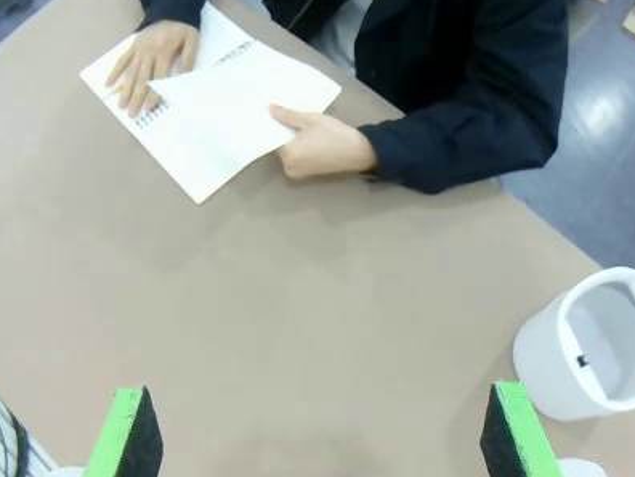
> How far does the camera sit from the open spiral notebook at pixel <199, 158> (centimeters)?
Depth: 71cm.
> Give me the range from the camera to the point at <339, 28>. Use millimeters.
Around 893mm.
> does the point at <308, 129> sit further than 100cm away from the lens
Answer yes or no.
No
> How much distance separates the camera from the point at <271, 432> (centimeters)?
59cm.
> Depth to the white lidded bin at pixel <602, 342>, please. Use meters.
Roughly 0.61m from the viewpoint.
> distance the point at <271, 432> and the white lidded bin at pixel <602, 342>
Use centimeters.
My estimate is 39cm.
